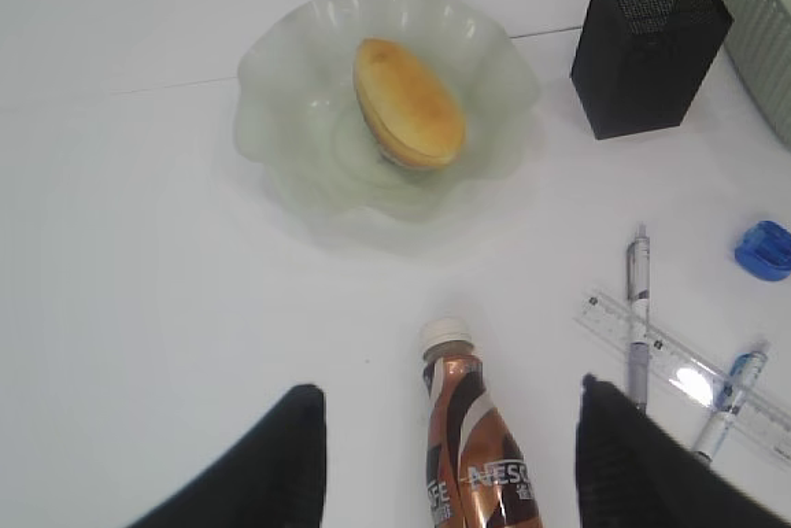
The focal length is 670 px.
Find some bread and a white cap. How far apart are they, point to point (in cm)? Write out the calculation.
Bread: at (416, 121), depth ≈ 46.5 cm
White cap: at (448, 329), depth ≈ 41.6 cm
Offset in the image plane ≈ 14.0 cm
Depth offset = 46.5 − 41.6 = 4.9 cm
Straight-line distance = √(offset in the image plane² + depth offset²) = √(14.0² + 4.9²) = 14.8 cm
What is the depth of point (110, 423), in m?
0.42
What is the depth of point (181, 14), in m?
0.59
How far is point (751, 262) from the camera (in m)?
0.48
